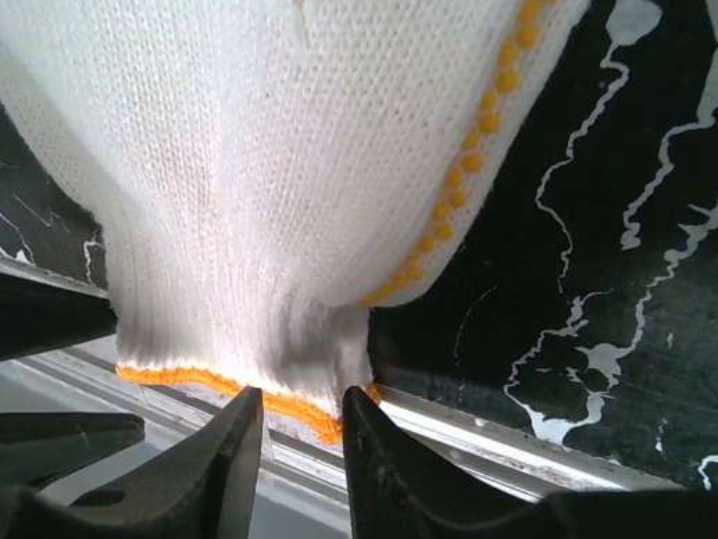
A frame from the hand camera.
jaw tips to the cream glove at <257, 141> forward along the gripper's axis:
1.3 cm
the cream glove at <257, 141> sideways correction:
0.8 cm to the left
